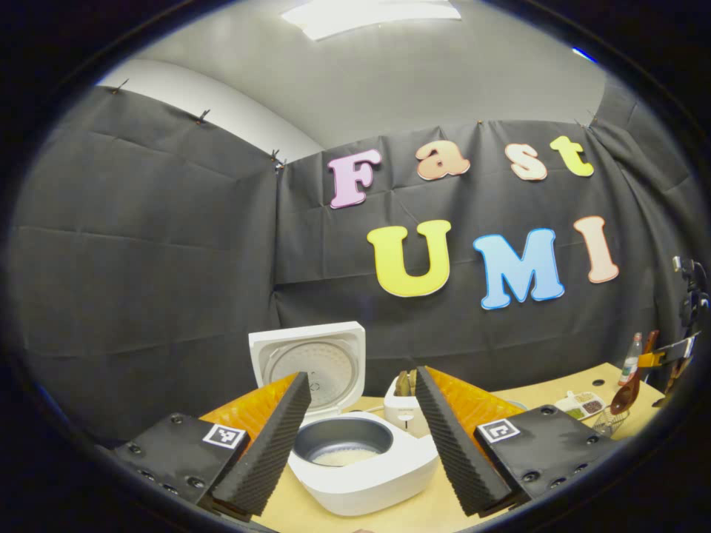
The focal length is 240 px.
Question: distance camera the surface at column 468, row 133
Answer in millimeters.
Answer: 914 millimeters or so.

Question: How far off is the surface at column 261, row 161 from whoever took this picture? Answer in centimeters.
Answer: Roughly 121.5 centimeters from the viewpoint.

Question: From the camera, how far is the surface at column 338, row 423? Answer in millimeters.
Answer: Somewhere near 458 millimeters.

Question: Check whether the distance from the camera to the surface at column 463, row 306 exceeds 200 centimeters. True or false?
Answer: false

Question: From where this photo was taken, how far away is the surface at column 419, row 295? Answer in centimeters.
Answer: It's 88.8 centimeters away.

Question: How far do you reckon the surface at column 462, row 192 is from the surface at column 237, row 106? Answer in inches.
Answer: Looks like 93.3 inches.

